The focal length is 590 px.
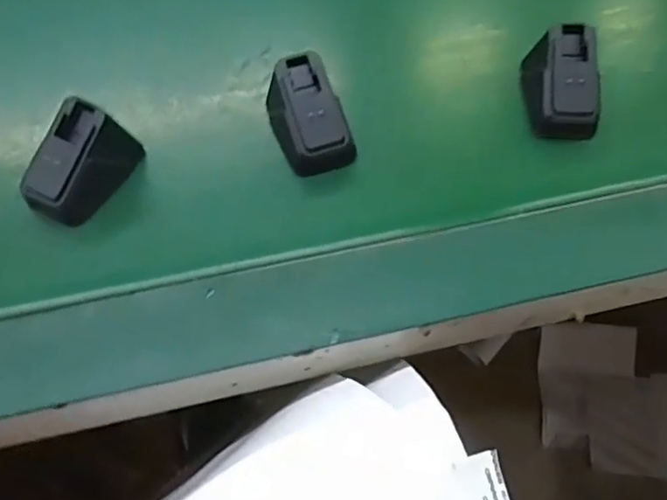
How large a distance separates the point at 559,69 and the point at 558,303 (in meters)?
0.144

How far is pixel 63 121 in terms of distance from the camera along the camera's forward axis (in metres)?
0.338

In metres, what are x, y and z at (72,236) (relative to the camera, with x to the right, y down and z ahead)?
(-0.149, -0.008, 0.338)

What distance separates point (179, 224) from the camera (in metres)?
0.383

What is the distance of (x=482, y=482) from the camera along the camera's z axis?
0.306 meters

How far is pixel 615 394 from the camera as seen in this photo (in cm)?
100.4

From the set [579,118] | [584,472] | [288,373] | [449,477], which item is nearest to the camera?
[449,477]

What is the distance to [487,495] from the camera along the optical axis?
30.5cm

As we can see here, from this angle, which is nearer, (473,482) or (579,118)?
(473,482)

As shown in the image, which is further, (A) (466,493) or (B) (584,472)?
(B) (584,472)

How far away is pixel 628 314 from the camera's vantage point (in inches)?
40.17

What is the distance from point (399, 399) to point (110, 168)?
21.5cm

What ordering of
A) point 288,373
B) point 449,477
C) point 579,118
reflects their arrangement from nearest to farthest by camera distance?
point 449,477
point 288,373
point 579,118

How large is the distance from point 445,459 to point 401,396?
1.55 inches

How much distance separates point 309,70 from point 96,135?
130 millimetres

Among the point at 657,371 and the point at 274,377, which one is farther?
the point at 657,371

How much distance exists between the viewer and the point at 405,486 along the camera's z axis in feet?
0.959

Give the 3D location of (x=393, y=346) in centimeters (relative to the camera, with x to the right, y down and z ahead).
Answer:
(3.3, 5.3, 32.6)

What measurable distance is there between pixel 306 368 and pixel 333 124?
0.144m

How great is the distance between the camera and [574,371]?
1.017 m

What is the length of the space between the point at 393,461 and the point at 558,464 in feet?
2.601

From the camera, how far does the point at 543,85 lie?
1.214 feet

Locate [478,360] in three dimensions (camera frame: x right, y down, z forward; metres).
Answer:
(0.252, 0.192, 1.027)
